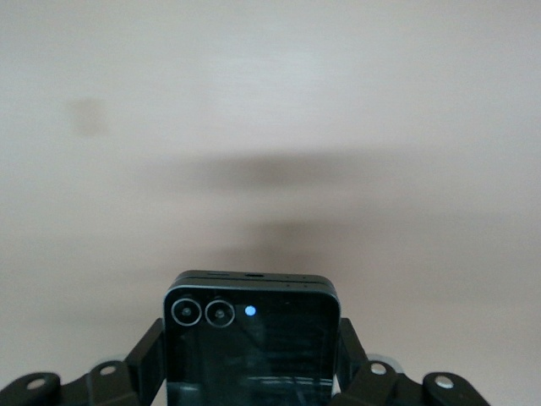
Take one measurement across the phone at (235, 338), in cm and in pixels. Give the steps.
Actual span ~ 7.2 cm
Edges: (165, 338), (337, 338)
Span in the image = 337 - 165 = 172 px
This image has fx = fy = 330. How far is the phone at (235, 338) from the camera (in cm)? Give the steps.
Depth = focal length * actual span / span in the image = 330 * 7.2 / 172 = 13.8 cm
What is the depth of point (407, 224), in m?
0.301
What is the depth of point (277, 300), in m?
0.133
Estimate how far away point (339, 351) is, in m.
0.136
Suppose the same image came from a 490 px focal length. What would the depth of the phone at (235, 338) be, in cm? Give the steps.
Depth = focal length * actual span / span in the image = 490 * 7.2 / 172 = 20.5 cm
